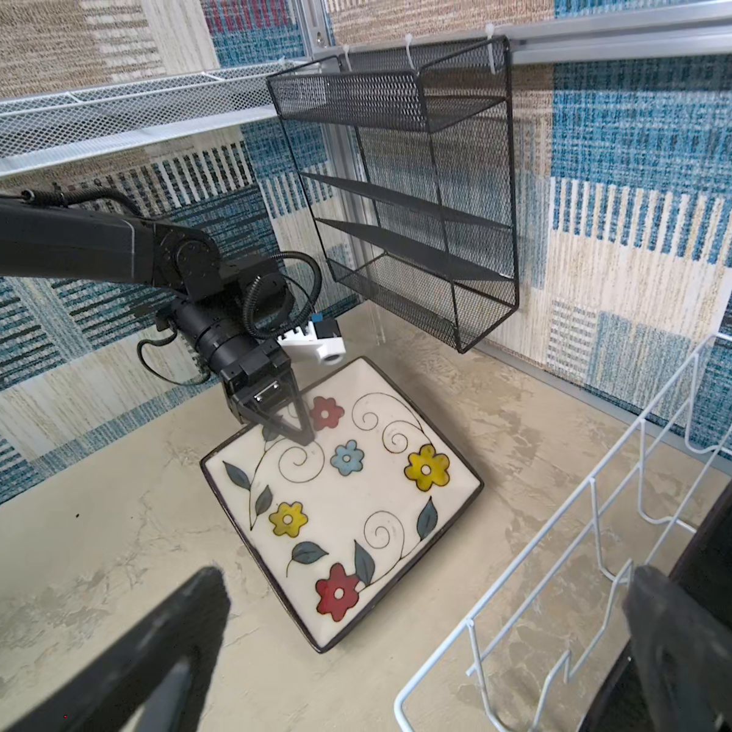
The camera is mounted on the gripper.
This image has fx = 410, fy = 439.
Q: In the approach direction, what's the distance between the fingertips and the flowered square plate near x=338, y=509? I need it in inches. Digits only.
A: 10.1
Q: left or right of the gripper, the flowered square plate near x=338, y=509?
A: left
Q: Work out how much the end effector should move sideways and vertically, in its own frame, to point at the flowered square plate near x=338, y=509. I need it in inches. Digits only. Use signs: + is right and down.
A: -3.7, 9.1
